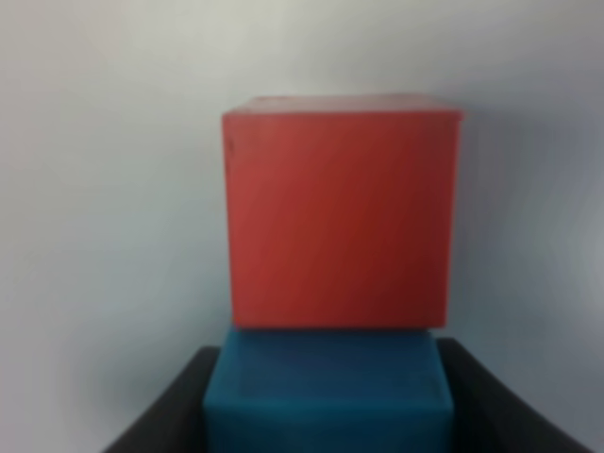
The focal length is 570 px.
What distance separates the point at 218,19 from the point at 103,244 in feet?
0.208

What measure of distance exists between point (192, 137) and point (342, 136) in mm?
51

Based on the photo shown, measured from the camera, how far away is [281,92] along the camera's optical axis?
14.3 centimetres

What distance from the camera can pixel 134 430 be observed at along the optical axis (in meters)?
0.103

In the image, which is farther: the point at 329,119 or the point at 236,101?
the point at 236,101

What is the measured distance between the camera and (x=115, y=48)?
0.139m

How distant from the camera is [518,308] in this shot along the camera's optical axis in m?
0.155

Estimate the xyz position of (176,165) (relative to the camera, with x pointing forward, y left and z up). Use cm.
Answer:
(14.5, 3.2, 1.6)

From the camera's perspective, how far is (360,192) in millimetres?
112

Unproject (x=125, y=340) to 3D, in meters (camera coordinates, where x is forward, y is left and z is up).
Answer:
(0.156, 0.048, -0.030)

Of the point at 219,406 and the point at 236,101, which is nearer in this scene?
the point at 219,406

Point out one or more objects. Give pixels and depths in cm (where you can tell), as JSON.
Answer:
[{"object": "cyan-blue block", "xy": [326, 362]}, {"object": "red block", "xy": [340, 211], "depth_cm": 11.3}]

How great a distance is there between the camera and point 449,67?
0.142 m

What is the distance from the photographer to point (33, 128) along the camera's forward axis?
0.144 meters

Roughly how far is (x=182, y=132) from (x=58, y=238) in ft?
0.139

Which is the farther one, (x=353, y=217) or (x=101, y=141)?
(x=101, y=141)

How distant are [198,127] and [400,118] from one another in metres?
0.058

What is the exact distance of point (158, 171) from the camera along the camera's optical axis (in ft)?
0.475
